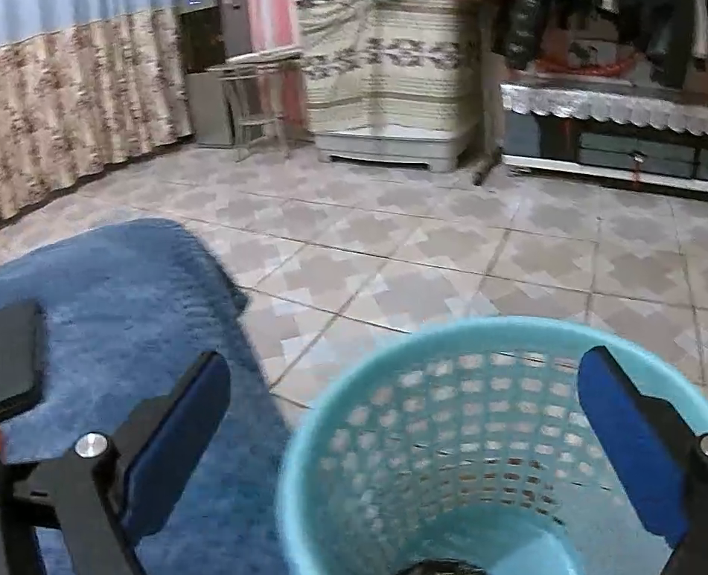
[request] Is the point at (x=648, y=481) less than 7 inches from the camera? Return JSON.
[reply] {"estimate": true}
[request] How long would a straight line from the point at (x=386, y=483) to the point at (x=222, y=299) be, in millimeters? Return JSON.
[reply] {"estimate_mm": 247}
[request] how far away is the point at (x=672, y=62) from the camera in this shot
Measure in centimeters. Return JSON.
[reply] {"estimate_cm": 116.3}
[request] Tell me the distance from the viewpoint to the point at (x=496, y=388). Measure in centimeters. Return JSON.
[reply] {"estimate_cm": 32.6}
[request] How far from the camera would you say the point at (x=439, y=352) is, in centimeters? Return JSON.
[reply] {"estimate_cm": 31.0}
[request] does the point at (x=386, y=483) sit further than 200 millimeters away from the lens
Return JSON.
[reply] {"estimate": true}
